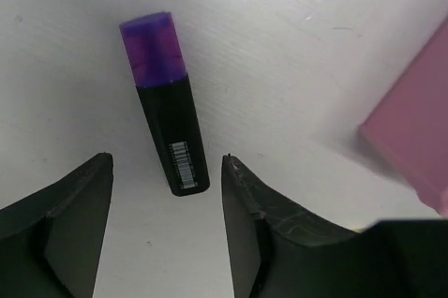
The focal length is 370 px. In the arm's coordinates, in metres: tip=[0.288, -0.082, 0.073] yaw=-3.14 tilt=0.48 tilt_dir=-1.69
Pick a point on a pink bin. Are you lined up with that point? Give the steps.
Pink bin: pixel (439, 118)
Going straight down, the gripper lands at: (163, 118)
Offset right in the picture ≈ 0.124 m
Offset up in the picture ≈ 0.011 m
Picture right, in the arm's axes = (cos(yaw), sin(yaw)) = (cos(-3.14), sin(-3.14)) = (-1.000, -0.002)
Picture up, in the arm's axes = (-sin(yaw), cos(yaw)) = (0.002, -1.000)
Move = offset right × picture right + offset up × picture up = 0.124 × (-1.000, -0.002) + 0.011 × (0.002, -1.000) = (-0.124, -0.011) m
New position = tip + move = (0.288, -0.082) + (-0.124, -0.011) = (0.164, -0.093) m
Length of the move = √((-0.124)² + (-0.011)²) = 0.124 m
Lined up (within 0.02 m)? 0.124 ≥ 0.02, so no
